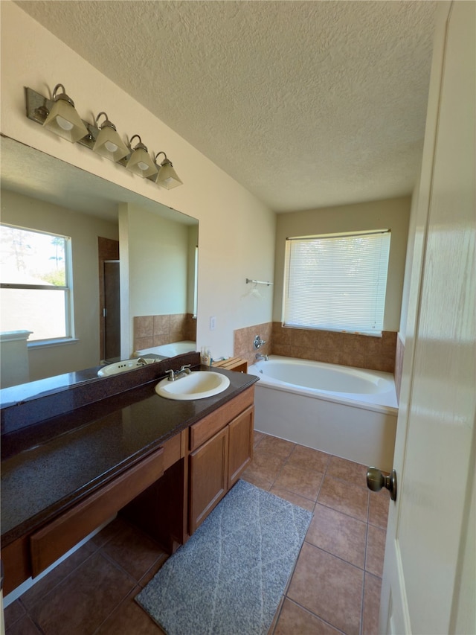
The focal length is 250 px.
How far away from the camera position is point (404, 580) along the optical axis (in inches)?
20.8

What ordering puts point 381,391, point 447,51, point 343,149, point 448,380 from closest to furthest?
point 448,380 → point 447,51 → point 343,149 → point 381,391

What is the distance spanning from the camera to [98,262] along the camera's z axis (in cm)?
134

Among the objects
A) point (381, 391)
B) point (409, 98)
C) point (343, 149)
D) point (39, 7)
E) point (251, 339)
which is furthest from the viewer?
point (251, 339)

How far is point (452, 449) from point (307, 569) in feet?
5.01

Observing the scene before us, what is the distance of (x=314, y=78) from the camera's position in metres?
1.26

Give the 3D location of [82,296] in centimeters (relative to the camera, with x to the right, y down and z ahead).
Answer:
(-82, -11, 129)

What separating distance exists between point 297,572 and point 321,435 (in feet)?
3.72

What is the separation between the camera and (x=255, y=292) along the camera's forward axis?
3014mm

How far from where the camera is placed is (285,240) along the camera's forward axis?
11.1ft

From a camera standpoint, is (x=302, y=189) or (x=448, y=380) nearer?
(x=448, y=380)

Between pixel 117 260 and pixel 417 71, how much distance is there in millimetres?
1825

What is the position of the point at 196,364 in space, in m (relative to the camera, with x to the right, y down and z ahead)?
(-0.34, 0.39, 2.05)

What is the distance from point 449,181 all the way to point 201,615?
6.00 feet

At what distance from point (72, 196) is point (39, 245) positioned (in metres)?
0.32

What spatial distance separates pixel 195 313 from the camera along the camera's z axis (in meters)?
2.05

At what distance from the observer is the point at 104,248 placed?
4.50 ft

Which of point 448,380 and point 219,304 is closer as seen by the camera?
point 448,380

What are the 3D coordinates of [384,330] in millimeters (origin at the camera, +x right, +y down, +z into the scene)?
(1728, 158, 2887)

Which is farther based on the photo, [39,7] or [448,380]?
[39,7]

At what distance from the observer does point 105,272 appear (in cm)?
138

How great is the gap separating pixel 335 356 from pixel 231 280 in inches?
68.0

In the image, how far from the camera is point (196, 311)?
6.73 feet
